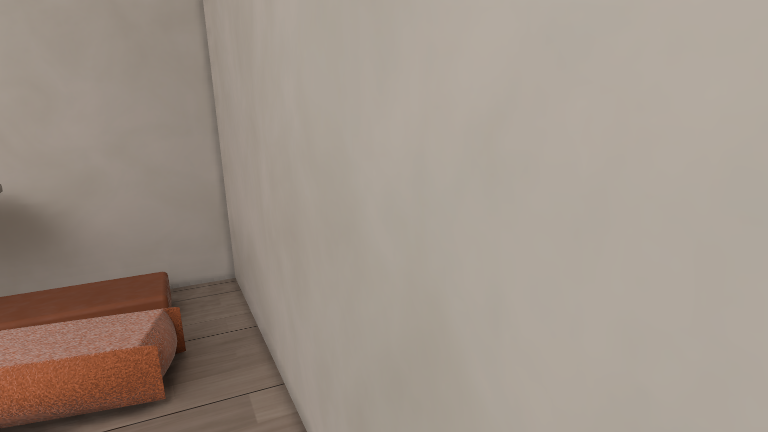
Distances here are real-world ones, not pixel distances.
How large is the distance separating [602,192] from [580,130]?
38 mm

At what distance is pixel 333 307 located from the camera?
783 mm

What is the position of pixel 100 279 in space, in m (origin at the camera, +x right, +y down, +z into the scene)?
(-1.256, 0.281, 2.097)

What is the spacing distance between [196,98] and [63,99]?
1.672 ft

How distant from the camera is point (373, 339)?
62.6 cm

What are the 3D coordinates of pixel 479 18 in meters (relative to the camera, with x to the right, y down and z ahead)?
(0.068, -0.141, 0.338)

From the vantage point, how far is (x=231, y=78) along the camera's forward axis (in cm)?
156.3

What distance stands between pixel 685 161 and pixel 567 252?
3.58 inches

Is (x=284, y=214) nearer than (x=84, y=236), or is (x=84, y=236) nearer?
(x=284, y=214)

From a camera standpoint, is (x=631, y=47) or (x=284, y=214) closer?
(x=631, y=47)

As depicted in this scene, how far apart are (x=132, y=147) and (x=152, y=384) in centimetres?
121.1

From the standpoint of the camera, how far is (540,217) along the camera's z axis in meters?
0.31

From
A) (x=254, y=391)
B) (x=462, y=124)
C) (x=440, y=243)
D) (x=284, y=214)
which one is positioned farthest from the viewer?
(x=254, y=391)

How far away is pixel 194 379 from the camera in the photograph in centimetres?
139.9

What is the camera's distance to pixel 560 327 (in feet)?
0.99

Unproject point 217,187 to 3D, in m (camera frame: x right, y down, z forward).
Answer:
(-0.787, -0.135, 2.238)

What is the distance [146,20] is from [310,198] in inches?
66.10

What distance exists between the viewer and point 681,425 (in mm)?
234

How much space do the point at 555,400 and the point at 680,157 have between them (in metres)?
0.18

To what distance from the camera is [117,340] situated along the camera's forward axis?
1.28 meters

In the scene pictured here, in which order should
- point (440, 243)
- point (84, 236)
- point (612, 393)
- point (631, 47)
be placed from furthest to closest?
point (84, 236) → point (440, 243) → point (612, 393) → point (631, 47)

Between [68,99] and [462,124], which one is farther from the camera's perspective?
[68,99]

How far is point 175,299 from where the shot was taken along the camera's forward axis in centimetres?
207.8
